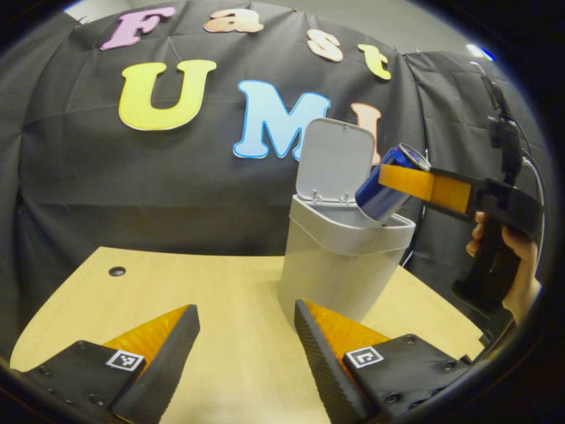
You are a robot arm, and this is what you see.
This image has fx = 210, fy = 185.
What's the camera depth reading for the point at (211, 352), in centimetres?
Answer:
about 30.0 cm
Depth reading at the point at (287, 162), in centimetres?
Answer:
about 70.9 cm
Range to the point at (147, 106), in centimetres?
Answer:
about 49.8 cm
